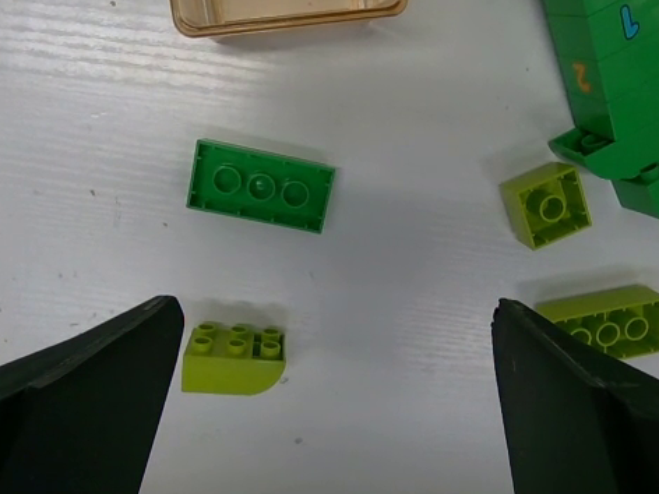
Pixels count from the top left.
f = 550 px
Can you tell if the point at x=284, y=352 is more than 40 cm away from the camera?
No.
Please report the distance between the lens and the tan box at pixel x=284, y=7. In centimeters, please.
24.5 cm, roughly.
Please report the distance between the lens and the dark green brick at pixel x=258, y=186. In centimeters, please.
I'd say 25.7 cm.
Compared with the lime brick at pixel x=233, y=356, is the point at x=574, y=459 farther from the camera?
No.
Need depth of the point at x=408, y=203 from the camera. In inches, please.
10.8 in or so.
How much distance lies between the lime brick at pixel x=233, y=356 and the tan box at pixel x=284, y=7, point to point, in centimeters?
They're about 16.0 cm apart.
